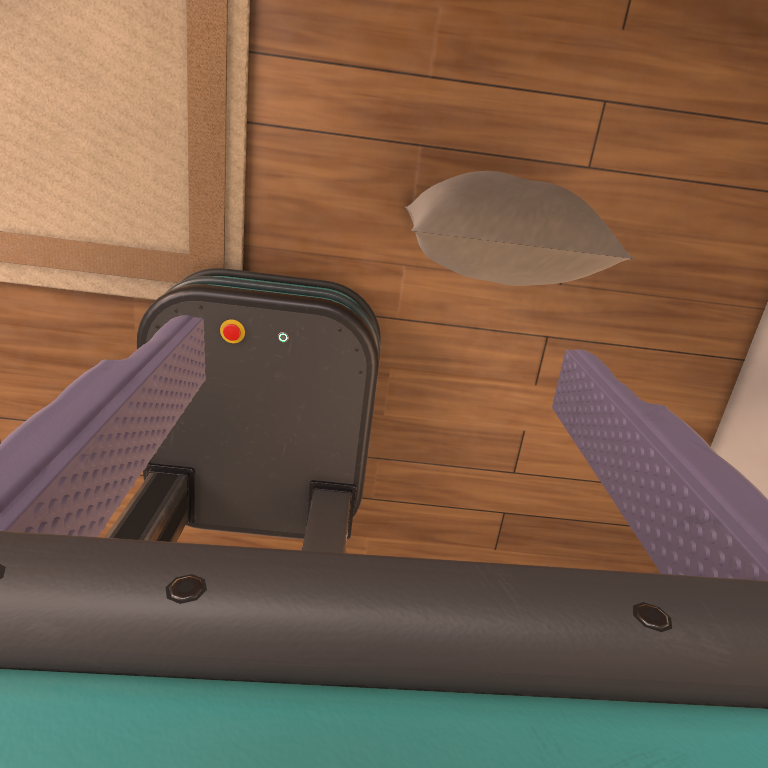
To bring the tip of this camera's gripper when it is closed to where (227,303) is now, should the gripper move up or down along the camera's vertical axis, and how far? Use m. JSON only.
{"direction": "up", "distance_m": 0.146}

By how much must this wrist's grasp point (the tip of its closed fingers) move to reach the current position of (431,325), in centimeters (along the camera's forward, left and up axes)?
(117.6, -11.5, 13.5)

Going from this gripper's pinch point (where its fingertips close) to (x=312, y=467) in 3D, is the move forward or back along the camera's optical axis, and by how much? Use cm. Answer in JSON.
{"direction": "forward", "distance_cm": 101.8}

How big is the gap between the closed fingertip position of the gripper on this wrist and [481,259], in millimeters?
808

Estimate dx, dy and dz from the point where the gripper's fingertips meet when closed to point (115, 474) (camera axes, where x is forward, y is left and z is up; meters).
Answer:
(-0.076, 0.062, -0.028)

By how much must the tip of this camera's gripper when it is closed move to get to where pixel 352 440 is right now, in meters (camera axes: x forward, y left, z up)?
(0.992, 0.066, -0.126)

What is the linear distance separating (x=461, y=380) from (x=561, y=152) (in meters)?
0.56

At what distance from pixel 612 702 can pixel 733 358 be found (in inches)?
62.90

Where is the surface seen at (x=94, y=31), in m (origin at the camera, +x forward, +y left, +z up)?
(1.130, 0.573, 0.698)

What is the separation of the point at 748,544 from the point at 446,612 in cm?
7.2

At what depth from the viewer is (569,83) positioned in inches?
46.46

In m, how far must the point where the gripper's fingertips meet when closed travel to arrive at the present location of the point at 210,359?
0.98

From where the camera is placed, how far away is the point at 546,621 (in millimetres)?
70

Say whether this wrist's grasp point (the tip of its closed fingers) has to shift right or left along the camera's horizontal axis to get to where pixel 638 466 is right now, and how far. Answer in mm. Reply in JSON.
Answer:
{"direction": "right", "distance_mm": 66}

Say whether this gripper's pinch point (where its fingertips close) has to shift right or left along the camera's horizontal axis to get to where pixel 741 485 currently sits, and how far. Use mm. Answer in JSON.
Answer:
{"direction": "right", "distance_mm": 79}

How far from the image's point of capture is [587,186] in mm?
1259

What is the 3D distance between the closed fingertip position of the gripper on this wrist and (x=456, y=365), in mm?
1230

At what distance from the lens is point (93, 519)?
124mm

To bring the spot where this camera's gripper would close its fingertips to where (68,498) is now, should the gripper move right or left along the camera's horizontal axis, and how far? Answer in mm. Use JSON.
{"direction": "left", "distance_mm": 61}

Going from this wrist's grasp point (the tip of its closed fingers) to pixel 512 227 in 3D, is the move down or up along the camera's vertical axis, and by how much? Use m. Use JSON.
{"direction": "up", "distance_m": 0.251}
